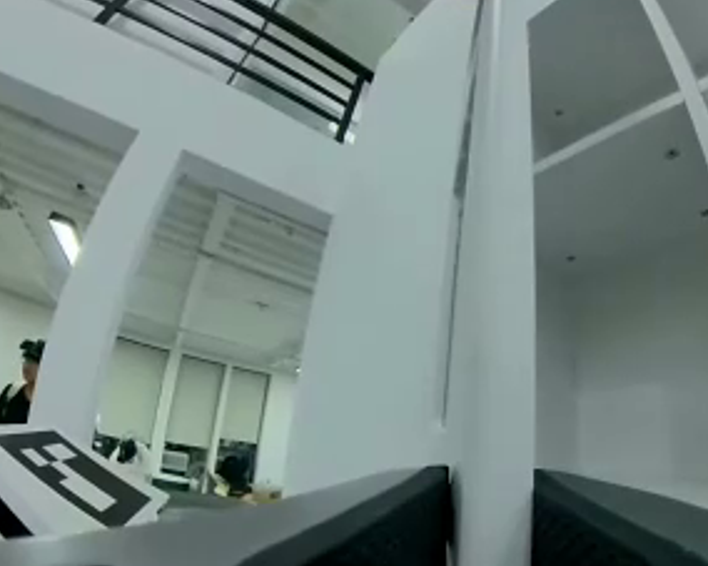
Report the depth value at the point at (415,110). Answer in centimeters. 142.3 cm
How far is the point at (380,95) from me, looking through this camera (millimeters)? 2037 mm
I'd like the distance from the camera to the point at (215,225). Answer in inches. 101.0 in
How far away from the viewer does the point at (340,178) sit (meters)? 2.023 m
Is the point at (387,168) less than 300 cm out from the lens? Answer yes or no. Yes
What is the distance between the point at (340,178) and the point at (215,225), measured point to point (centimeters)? 100.3 cm
